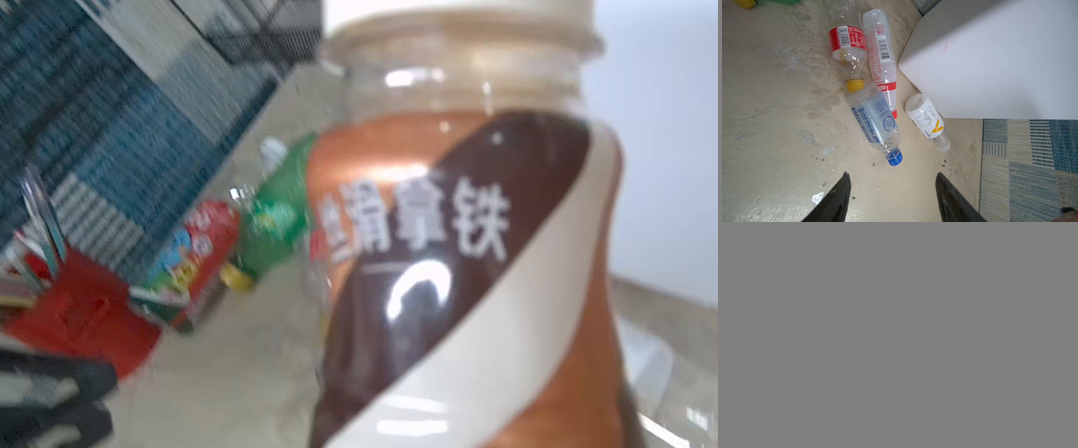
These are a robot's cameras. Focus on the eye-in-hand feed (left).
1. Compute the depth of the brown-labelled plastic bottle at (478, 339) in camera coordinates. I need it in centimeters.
about 6.0 centimeters
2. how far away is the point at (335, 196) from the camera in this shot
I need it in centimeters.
about 6.7 centimeters
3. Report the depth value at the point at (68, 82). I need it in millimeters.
about 724 millimeters
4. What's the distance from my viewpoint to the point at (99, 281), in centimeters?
about 59.9 centimeters
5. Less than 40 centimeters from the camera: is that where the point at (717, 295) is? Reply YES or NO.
YES
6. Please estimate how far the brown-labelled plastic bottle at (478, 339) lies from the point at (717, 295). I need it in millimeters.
about 332 millimeters
